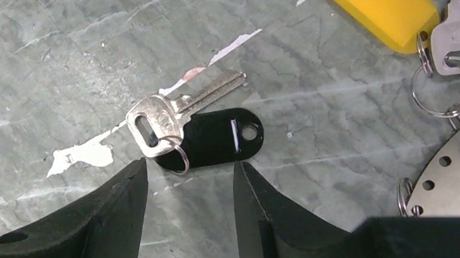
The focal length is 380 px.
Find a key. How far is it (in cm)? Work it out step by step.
Location: (166, 112)
Opposite edges: (134, 138), (245, 74)
Span in pixels = sqrt((245 - 134)**2 + (138 - 74)**2) = 128 px
Actual span ~ 5.5 cm
Distance = focal length * actual span / span in pixels = 380 * 5.5 / 128 = 16.3 cm
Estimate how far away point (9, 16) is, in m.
0.161
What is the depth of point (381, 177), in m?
0.155
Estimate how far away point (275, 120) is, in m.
0.156
